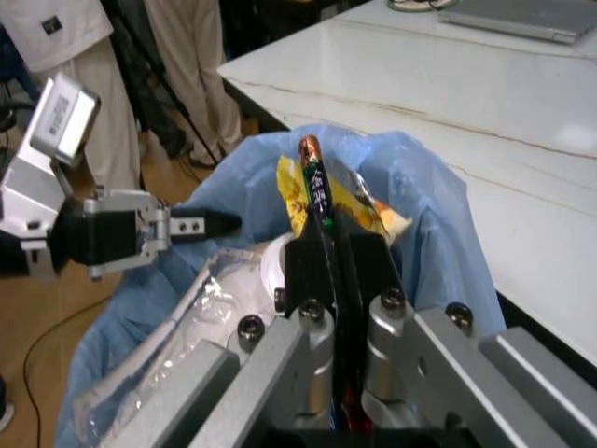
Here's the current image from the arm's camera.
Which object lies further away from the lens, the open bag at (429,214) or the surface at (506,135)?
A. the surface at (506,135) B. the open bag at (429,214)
A
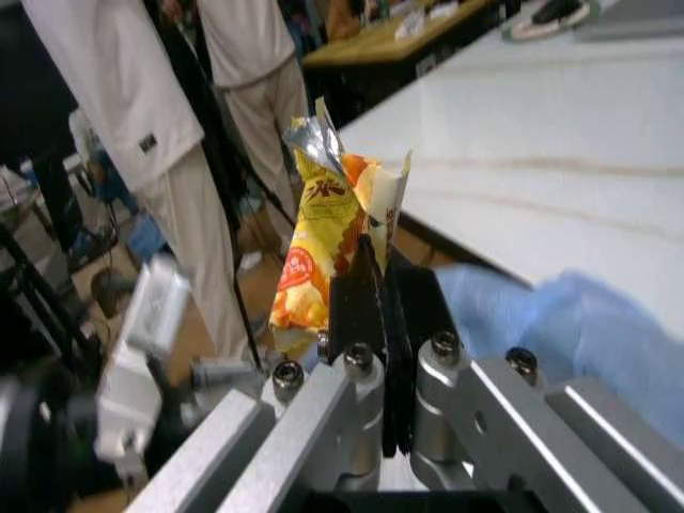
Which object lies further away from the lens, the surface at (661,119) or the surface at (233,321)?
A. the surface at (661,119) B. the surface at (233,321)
B
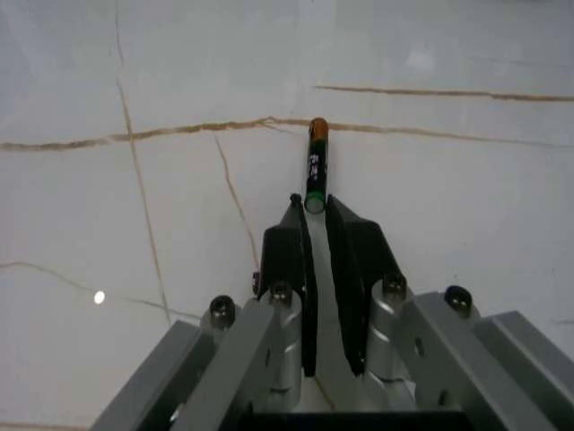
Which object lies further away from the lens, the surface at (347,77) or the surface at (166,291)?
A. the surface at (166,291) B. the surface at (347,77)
B
